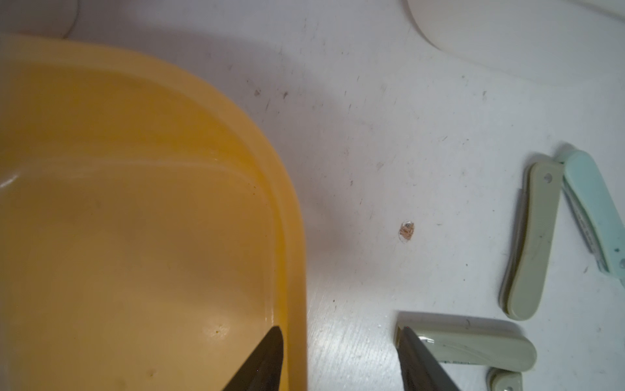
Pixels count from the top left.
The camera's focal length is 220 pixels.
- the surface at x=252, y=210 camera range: 12 cm.
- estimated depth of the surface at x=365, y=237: 14 cm.
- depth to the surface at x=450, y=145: 14 cm.
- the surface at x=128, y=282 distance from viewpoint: 11 cm.
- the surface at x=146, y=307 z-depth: 12 cm.
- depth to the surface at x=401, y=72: 13 cm.
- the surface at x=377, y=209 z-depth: 14 cm.
